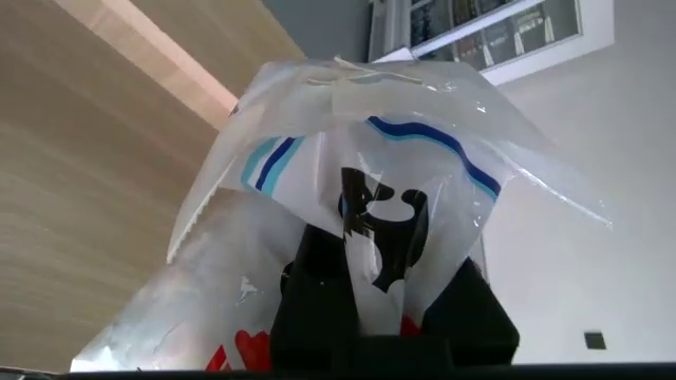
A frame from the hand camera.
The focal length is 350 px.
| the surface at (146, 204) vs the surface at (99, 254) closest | the surface at (99, 254) |
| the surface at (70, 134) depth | 0.53 m |
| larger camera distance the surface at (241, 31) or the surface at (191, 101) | the surface at (191, 101) |
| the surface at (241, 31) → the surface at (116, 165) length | 0.31 m |
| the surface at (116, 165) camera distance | 0.58 m |
